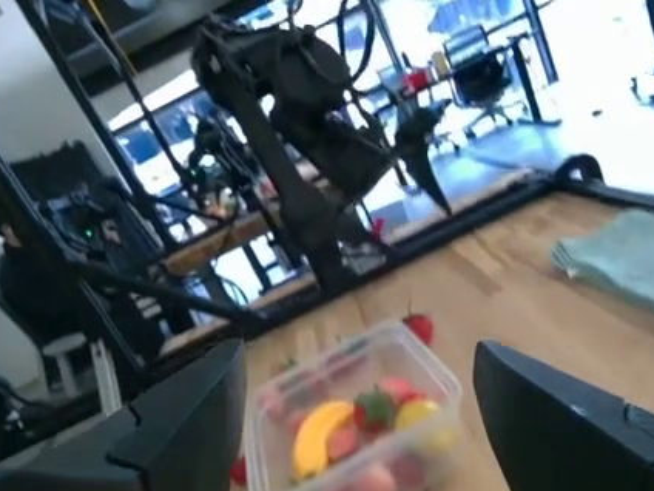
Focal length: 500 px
Operator: How long is a straight line from the fingertips to the tupperware located at 352,425? I need it in cm.
Robot: 36.3 cm.
